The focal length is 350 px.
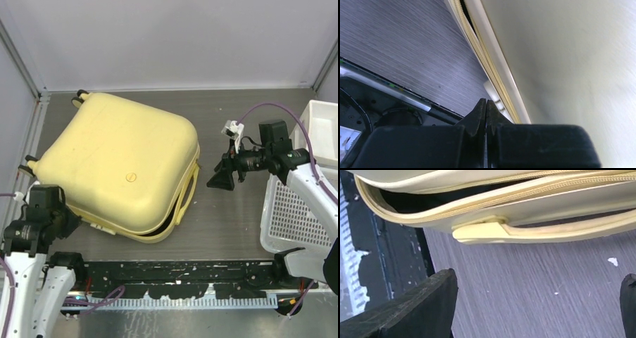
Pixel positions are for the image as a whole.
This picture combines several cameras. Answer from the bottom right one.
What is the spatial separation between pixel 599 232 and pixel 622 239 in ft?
0.25

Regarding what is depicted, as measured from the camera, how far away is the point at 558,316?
0.33 meters

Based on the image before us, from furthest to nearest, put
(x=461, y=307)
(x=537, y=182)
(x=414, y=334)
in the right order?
(x=461, y=307) → (x=537, y=182) → (x=414, y=334)

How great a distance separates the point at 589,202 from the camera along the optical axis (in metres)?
0.24

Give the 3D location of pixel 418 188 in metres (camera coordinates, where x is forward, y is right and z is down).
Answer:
(0.268, -0.050, -0.049)

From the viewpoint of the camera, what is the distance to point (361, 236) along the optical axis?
1.627ft

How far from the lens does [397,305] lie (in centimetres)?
10.9

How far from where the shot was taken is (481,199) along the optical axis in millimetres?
250

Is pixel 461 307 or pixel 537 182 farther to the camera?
pixel 461 307

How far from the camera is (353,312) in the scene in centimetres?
48.0

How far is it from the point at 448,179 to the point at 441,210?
30 millimetres

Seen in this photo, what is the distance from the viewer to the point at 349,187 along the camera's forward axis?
1.721 ft

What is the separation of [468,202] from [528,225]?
0.205 ft

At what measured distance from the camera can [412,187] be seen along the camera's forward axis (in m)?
0.27

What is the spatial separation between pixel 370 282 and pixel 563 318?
0.26 metres

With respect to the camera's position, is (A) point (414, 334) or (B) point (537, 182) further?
(B) point (537, 182)

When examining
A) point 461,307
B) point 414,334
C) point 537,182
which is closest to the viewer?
point 414,334

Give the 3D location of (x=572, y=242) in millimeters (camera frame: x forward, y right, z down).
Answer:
(332, 83, -11)

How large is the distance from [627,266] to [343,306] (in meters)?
0.37

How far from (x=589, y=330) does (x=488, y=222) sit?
0.442ft

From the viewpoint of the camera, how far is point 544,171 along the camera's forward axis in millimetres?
216

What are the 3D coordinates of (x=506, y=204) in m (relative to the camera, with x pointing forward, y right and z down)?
(0.249, 0.014, -0.035)
